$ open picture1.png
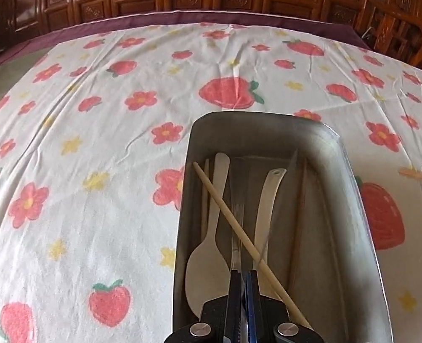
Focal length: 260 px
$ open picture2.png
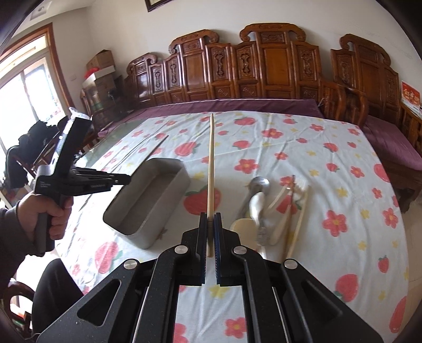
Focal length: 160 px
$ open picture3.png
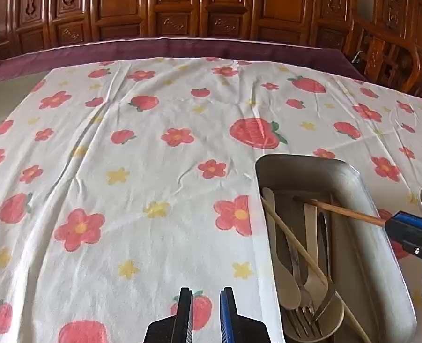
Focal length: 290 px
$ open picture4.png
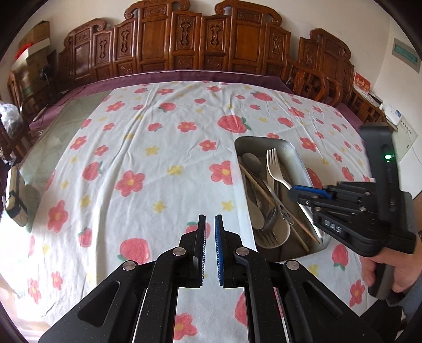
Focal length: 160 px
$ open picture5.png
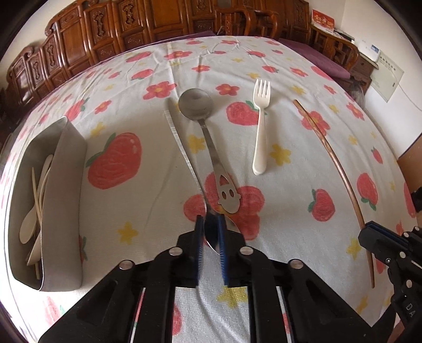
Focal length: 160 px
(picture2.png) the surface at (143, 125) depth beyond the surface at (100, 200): 40.5 cm
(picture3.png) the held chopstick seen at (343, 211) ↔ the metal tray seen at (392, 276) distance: 8.1 cm
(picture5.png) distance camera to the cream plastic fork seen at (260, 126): 17.3 cm
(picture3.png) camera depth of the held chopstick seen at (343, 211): 26.4 cm
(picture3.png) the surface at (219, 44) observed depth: 106.9 cm
